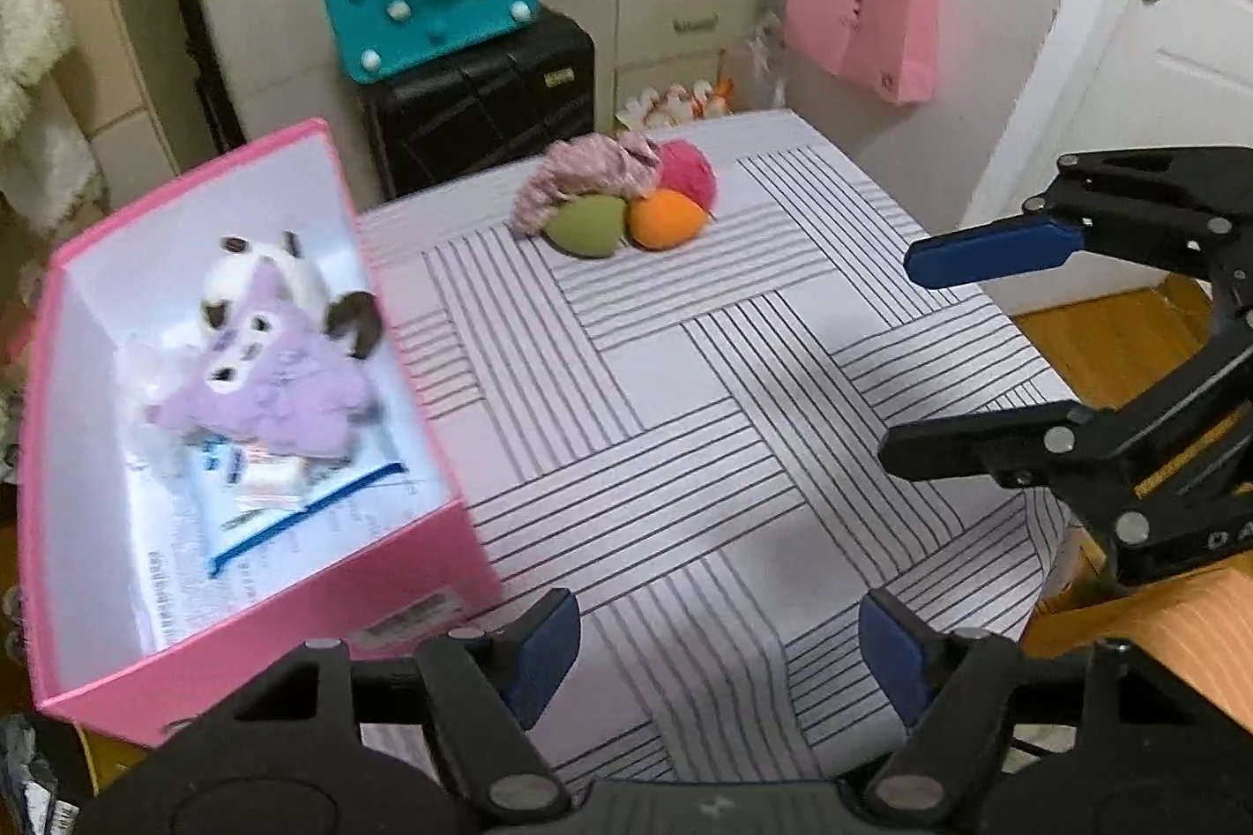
Does the orange sponge located at (663, 219) stretch wider than 2.8 inches? No.
From the camera, how far is the black suitcase located at (487, 104) (inches)? Approx. 31.7 inches.
distance the pink fluffy ball located at (683, 168) and the black suitcase located at (487, 104)
Answer in inches. Approx. 22.7 inches.
